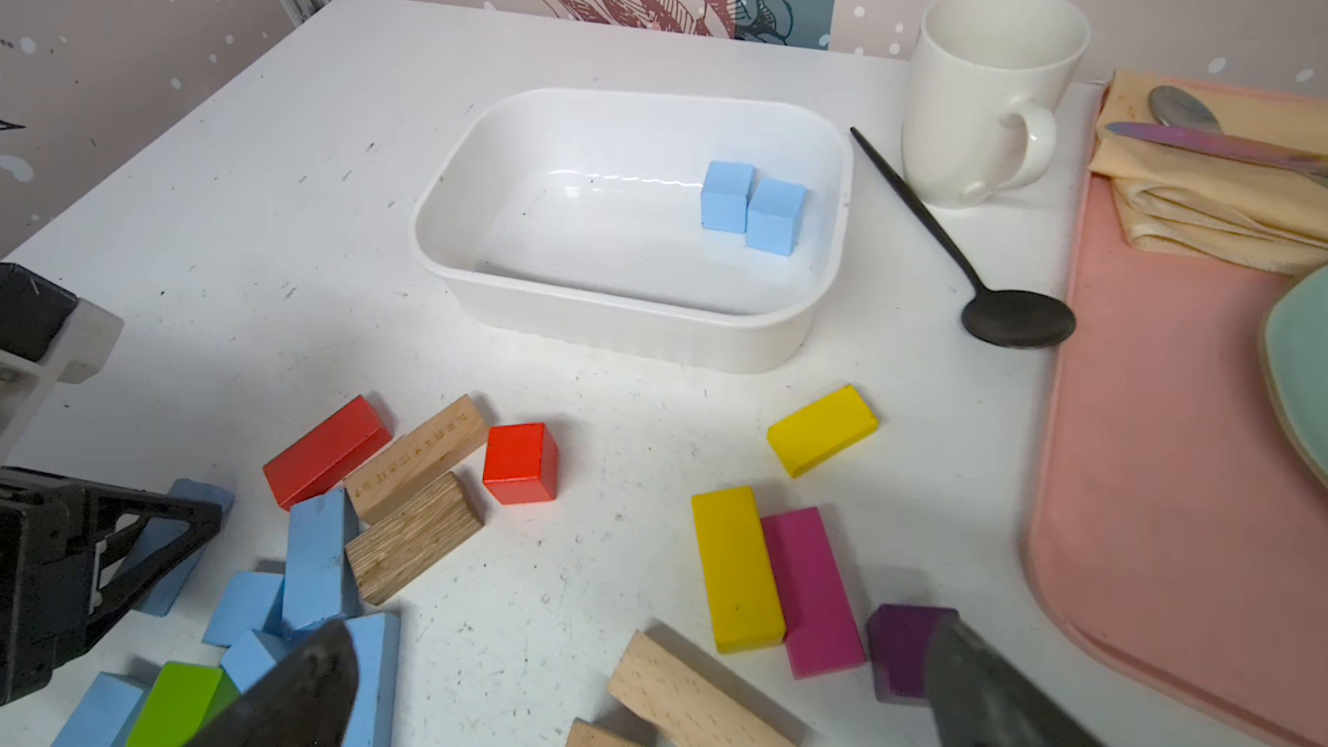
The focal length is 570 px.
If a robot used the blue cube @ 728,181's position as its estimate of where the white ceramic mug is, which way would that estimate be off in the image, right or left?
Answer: left
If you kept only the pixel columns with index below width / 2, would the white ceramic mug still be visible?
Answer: no
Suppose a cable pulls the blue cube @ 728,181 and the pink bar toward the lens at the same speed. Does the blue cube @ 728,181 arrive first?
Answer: no
